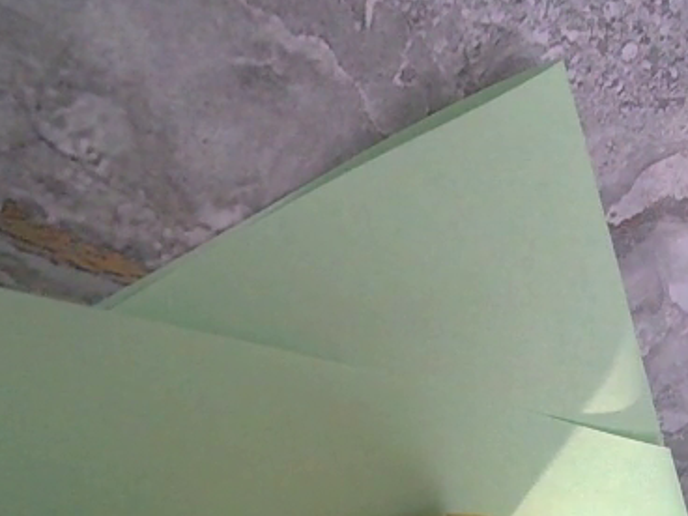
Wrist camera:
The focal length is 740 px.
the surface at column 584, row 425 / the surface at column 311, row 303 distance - 48 mm
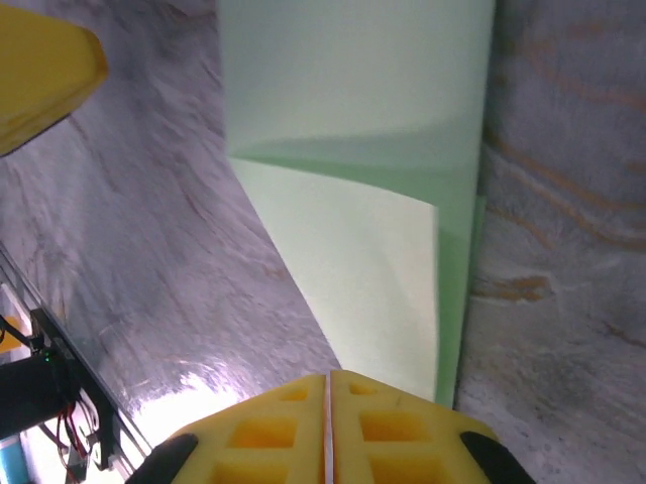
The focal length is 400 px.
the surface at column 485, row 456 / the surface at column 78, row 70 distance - 146 mm
